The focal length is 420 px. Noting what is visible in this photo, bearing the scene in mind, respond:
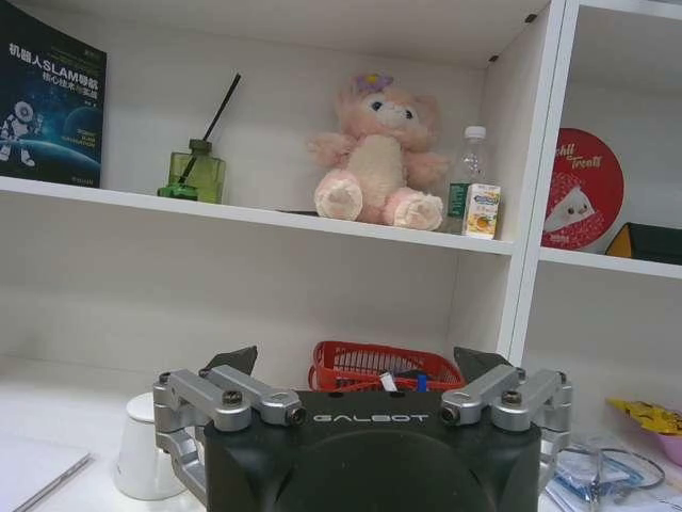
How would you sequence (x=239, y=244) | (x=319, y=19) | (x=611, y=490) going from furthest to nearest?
(x=239, y=244) → (x=319, y=19) → (x=611, y=490)

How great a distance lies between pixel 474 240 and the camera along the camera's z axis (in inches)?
22.48

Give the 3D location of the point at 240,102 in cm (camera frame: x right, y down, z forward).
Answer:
(-18.1, -29.5, 78.2)

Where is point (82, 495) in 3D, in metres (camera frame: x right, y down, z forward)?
(-0.283, 0.263, 0.460)

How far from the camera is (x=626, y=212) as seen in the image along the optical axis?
31.64 inches

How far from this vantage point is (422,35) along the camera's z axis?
0.681 m

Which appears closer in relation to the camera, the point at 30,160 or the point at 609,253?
the point at 30,160

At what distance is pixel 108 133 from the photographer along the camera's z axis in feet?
2.564

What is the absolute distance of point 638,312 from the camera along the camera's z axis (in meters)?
0.821

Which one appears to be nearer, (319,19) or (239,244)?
(319,19)

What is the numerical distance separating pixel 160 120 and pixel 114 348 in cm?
45.2

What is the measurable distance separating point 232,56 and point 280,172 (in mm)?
233

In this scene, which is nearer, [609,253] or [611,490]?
[611,490]

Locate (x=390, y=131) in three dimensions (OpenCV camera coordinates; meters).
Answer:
(0.090, -0.212, 0.690)

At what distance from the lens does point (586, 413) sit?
83.4 centimetres

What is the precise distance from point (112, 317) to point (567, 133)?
91.0 centimetres

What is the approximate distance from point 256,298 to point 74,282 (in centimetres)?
35.9

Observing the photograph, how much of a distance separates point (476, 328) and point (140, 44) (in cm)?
79.0

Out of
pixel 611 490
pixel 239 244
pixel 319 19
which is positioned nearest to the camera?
pixel 611 490

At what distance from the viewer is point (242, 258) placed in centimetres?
80.3

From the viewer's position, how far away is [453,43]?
2.276 ft

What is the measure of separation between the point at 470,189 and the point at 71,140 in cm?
67.8

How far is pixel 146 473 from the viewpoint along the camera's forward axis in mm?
457
